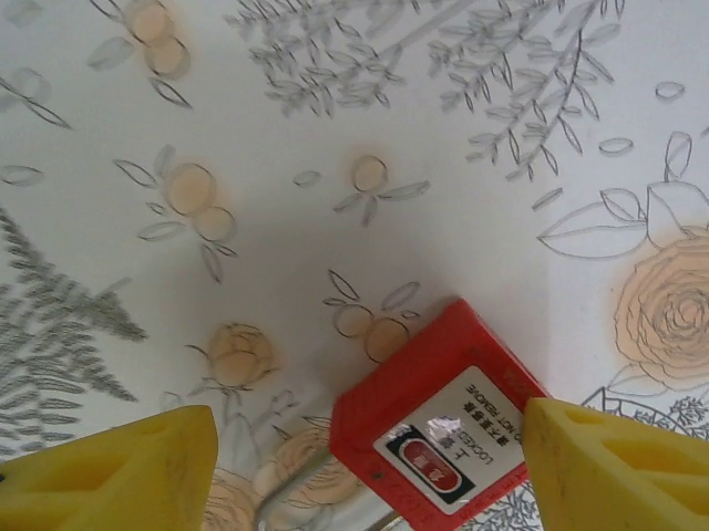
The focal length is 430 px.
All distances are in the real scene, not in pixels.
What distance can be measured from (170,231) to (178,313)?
21 mm

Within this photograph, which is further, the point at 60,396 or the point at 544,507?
the point at 60,396

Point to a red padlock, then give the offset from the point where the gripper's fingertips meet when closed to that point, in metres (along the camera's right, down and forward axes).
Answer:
(443, 433), offset (0.017, 0.003, 0.002)

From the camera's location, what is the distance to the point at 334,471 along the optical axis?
12.2 cm

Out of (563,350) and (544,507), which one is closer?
(544,507)

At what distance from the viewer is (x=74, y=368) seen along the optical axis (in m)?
0.116

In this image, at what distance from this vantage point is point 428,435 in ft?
0.313

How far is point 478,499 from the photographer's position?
0.100 metres

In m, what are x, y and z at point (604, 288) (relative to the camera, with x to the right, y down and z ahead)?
(0.062, 0.006, 0.107)

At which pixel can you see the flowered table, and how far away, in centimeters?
[334,133], 9.9 centimeters

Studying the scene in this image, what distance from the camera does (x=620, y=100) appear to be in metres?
0.096

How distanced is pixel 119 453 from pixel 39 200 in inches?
2.72

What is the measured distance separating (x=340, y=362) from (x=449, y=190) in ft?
0.170

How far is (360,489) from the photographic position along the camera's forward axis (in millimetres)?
124

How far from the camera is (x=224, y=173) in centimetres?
10.2

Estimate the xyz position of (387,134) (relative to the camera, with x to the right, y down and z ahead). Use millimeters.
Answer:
(7, -30, 99)

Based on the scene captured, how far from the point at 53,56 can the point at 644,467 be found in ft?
0.473

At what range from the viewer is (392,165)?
101 mm
